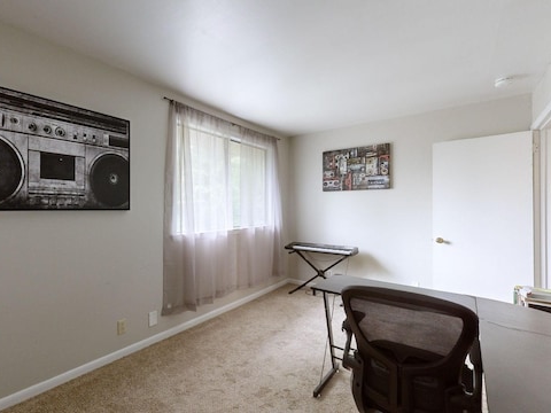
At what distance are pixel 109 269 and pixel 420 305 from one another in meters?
2.18

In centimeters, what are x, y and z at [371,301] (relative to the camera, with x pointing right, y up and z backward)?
(38, -39, -120)

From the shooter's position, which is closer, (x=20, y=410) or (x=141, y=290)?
(x=20, y=410)

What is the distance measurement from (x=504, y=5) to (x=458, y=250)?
7.87 feet

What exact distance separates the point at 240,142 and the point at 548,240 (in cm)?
326

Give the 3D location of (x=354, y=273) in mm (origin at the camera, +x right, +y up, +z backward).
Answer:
(1095, -969, -4190)

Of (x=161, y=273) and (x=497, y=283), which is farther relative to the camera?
(x=497, y=283)

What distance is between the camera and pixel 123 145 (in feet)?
7.26

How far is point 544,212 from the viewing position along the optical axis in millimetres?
2981

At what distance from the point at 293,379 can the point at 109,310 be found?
5.10ft

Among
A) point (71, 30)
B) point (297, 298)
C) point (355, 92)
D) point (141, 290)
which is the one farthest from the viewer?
point (297, 298)

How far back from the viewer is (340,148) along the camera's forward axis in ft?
14.0

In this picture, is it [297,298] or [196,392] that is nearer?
[196,392]

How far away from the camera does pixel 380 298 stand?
1.14 meters

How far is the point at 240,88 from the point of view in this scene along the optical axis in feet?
8.85

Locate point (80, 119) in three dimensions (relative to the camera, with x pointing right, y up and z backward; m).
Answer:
(-1.47, 0.65, -1.91)

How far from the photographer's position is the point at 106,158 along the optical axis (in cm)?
208

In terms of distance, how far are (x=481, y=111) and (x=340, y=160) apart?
5.31ft

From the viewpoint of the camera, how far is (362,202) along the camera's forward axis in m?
4.13

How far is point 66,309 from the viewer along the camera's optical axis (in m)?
1.86

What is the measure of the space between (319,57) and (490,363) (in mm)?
2080

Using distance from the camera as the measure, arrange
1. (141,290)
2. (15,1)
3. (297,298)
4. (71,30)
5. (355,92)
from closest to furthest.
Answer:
(15,1)
(71,30)
(141,290)
(355,92)
(297,298)

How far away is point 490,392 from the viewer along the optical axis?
2.94ft
